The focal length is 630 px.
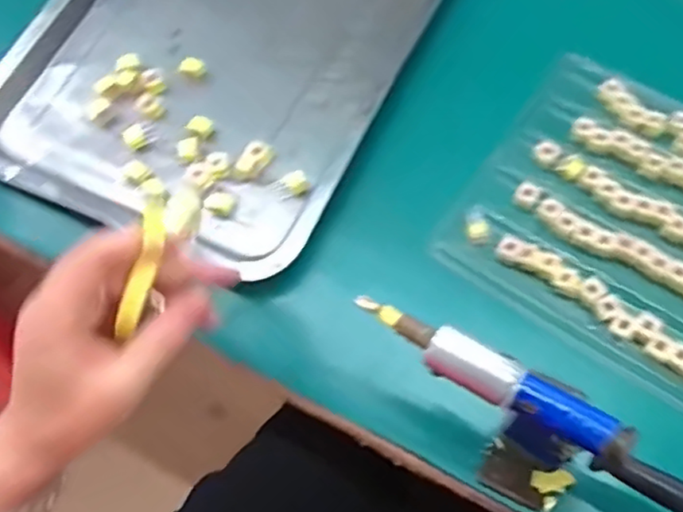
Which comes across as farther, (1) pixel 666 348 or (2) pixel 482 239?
(2) pixel 482 239

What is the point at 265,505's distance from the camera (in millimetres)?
504

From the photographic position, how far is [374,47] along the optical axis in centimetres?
52.0

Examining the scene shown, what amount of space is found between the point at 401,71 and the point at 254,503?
0.35 m

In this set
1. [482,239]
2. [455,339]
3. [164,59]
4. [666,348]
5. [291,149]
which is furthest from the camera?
[164,59]

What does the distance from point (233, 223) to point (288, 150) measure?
0.07 m

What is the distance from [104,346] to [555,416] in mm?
223

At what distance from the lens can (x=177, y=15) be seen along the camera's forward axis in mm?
562

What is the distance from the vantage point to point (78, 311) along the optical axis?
319 mm

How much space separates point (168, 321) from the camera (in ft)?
1.07

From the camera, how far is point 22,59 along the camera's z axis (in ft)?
1.77

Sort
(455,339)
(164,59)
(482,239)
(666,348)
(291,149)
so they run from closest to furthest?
(455,339), (666,348), (482,239), (291,149), (164,59)

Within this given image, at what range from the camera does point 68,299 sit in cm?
31.4

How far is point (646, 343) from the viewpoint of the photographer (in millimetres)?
393

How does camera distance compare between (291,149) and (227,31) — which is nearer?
(291,149)

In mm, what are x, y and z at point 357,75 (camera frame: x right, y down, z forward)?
(15, -144, 507)

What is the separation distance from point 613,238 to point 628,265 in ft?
0.07

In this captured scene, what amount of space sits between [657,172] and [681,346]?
130 millimetres

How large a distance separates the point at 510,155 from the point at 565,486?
237 millimetres

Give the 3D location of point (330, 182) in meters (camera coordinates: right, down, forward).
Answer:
(-0.006, -0.053, 0.463)

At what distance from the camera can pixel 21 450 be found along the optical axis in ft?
1.09

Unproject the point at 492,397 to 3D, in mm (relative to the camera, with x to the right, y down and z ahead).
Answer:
(74, 68, 300)

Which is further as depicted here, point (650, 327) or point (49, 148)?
point (49, 148)
